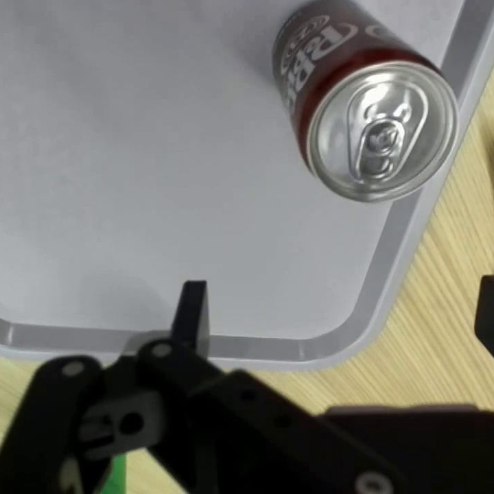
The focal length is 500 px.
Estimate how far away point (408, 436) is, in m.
0.091
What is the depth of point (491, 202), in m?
0.323
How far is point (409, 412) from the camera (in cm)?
9.8
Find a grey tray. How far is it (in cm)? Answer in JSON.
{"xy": [99, 177], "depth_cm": 29.4}
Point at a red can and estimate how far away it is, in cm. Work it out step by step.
Location: (368, 95)
Edges: (305, 159), (407, 45)
Span in the image = sqrt((407 - 305)^2 + (159 - 45)^2) = 153 px
Physical span ≈ 5.1 cm
Distance = focal length * physical span / span in the image = 500 * 5.1 / 153 = 16.7 cm
